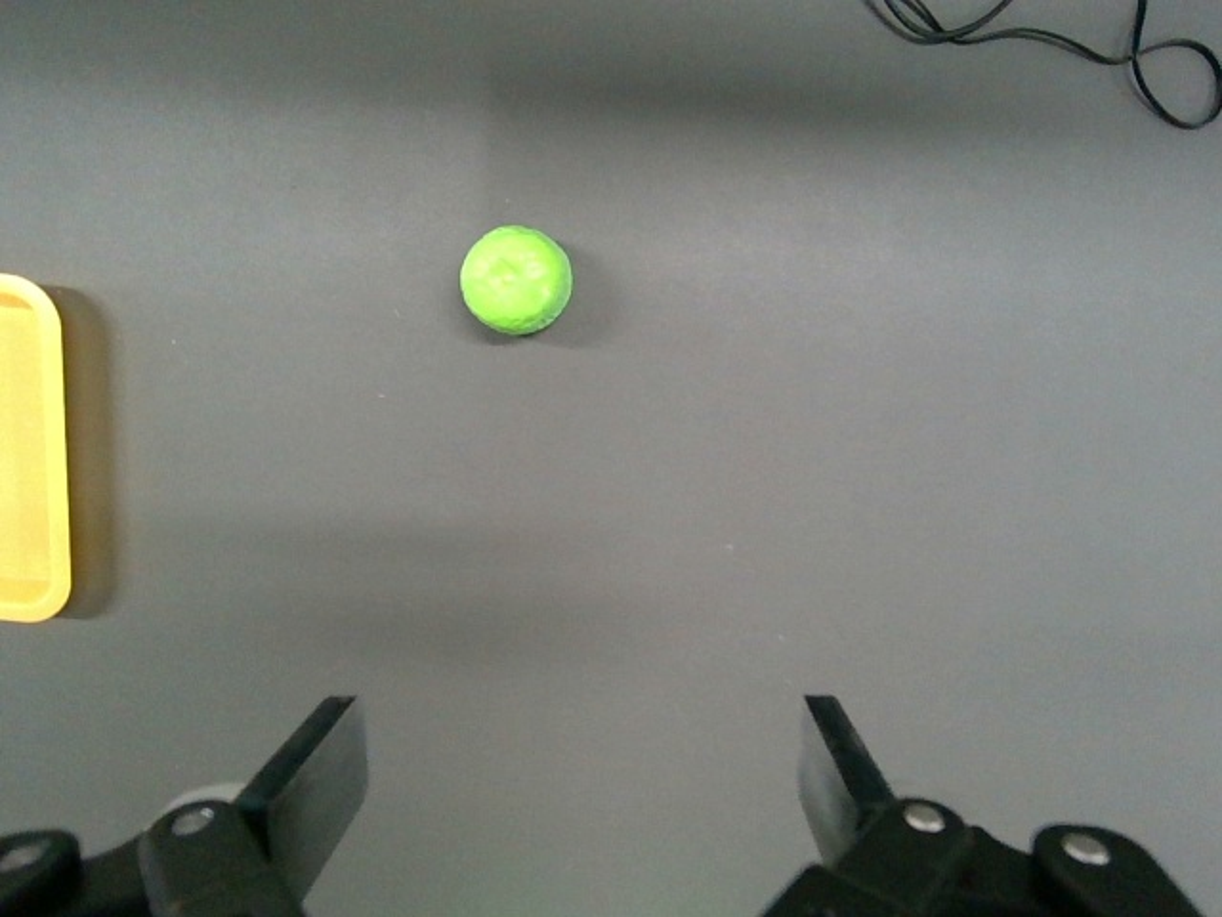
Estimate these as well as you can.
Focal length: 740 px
(1) Give your best guess for how wide the apple is. A rough figure will do.
Solution: 7 cm
